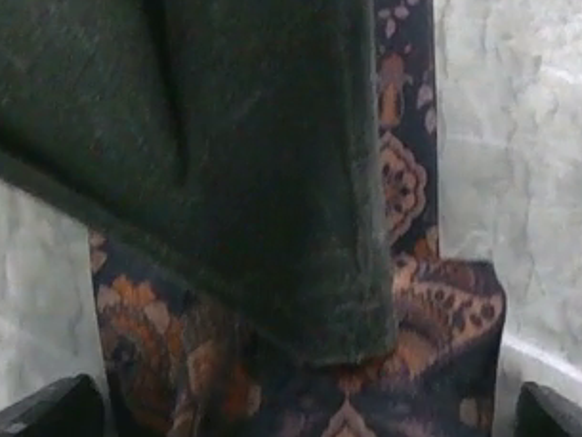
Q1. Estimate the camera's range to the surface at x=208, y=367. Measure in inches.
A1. 4.6 inches

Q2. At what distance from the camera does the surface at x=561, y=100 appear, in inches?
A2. 6.4 inches

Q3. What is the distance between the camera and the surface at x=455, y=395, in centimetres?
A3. 11.4 centimetres

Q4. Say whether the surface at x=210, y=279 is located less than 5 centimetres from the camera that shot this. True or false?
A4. False

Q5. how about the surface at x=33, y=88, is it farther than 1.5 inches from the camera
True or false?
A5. True

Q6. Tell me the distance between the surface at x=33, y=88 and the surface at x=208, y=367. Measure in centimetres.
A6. 4.8 centimetres

